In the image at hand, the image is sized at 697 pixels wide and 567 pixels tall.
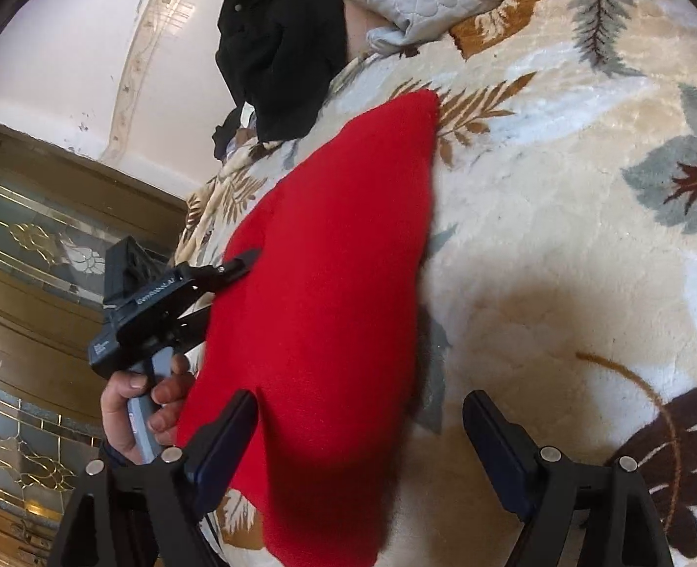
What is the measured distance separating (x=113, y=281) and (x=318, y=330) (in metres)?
0.199

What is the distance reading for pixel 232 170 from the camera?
1.744 feet

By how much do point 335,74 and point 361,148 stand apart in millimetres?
343

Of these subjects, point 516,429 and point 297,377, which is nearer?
point 516,429

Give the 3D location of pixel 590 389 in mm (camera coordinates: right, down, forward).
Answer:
(85, 35, 76)

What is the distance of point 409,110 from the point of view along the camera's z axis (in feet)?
0.585

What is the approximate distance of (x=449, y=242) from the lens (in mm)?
152

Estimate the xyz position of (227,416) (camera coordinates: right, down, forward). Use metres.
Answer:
(-0.042, 0.044, 0.090)

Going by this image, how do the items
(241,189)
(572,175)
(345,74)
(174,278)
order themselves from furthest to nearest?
(241,189) > (345,74) > (174,278) > (572,175)

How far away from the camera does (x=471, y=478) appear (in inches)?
3.72

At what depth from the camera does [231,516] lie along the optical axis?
0.195m

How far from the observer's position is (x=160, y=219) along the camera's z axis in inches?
42.96

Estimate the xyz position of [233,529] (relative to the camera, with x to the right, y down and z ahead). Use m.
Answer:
(-0.105, 0.213, 0.186)

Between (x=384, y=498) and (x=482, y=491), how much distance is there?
5.1 centimetres

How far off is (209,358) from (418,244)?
0.158 m

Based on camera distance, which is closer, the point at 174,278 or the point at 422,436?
the point at 422,436

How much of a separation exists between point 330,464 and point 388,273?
8.4 centimetres

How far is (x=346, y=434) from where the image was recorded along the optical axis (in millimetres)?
104

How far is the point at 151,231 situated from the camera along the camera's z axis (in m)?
1.060

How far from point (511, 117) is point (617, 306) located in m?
0.128

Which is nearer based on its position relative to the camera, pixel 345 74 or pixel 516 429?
pixel 516 429

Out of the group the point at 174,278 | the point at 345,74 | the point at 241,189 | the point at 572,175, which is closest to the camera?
the point at 572,175

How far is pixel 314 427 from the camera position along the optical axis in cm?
10.3
